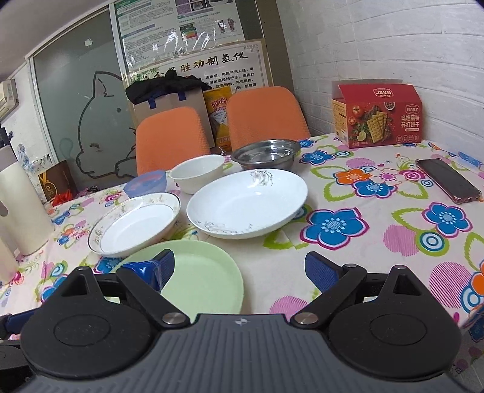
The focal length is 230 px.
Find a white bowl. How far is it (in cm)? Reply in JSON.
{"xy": [247, 203], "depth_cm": 36.8}
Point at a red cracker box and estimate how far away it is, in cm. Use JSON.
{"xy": [372, 113], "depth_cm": 44.0}
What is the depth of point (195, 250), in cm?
27.2
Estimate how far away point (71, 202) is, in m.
0.59
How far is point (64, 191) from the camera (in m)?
1.34
